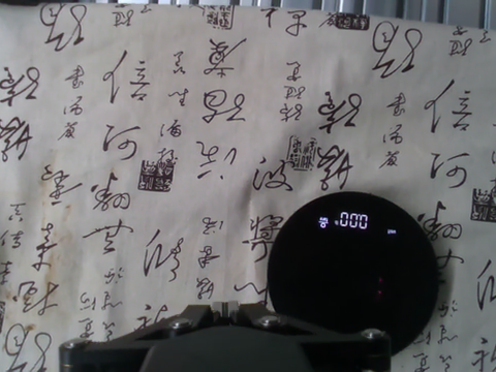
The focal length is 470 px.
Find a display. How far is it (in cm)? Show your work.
Pixel: (352, 278)
Edge pixels: (277, 236), (436, 292)
Size in the image = √((436 - 277)² + (292 - 236)²) = 169 px
True size ≈ 14.3 cm
Depth = focal length × true size / size in the image = 470 × 14.3 / 169 = 39.8 cm
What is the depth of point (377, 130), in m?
0.43
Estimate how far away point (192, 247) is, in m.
0.43
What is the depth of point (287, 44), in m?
0.43
